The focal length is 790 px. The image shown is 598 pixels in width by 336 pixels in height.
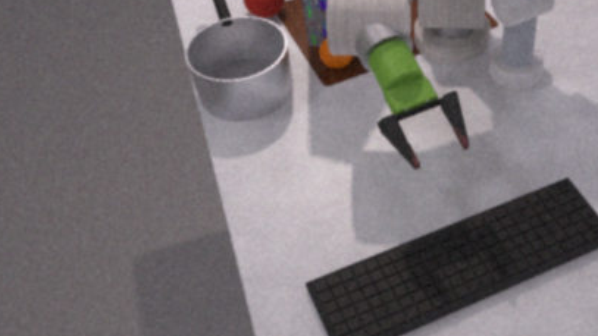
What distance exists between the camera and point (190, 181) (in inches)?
92.38

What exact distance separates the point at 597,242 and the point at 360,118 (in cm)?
45.4

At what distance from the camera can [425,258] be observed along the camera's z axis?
112.2cm

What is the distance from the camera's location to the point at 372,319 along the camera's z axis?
107.1 cm

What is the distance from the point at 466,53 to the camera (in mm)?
1393

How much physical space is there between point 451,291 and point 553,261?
15.3 centimetres

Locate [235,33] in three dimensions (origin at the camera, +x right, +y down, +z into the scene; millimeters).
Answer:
(-110, -241, 1446)

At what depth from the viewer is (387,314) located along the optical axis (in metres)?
1.072

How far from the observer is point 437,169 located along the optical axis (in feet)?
4.108

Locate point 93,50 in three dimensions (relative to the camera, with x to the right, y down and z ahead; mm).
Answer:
(-677, -397, 2804)

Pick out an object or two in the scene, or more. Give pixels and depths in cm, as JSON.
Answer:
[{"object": "pot", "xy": [238, 59], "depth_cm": 148.8}, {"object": "keyboard", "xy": [454, 267], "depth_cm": 110.8}]

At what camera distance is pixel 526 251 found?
1104 mm

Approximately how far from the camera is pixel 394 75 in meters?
1.126
